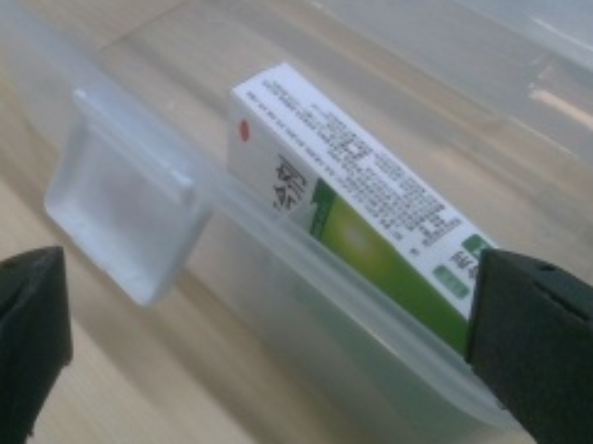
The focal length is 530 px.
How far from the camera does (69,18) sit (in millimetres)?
350

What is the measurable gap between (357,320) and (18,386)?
0.107m

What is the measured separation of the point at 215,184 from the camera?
6.70 inches

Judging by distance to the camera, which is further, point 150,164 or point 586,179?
point 586,179

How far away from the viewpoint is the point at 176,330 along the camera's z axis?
246 mm

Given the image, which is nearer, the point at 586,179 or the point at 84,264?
the point at 84,264

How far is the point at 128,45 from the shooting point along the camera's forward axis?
1.128ft

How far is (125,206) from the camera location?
7.52 inches

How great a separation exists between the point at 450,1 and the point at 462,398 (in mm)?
329

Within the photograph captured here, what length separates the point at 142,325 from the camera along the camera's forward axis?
0.245 metres

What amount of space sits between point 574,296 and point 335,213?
4.06 inches

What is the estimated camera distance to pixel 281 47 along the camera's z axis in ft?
1.173

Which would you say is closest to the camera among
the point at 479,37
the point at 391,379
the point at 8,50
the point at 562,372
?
the point at 562,372

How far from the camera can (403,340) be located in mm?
154

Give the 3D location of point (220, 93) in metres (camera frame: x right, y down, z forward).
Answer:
(-0.048, -0.080, 0.329)

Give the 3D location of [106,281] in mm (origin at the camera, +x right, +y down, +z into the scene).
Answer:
(-95, 30, 254)

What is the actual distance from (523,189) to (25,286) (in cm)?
29.3

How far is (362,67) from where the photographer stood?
1.165ft

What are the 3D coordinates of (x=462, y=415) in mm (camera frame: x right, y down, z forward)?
(51, 61, 172)

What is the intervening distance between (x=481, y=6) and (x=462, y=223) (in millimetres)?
283

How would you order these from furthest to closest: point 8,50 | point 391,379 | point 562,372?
point 8,50, point 391,379, point 562,372

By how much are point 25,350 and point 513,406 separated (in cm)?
7.9

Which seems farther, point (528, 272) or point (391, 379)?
point (391, 379)
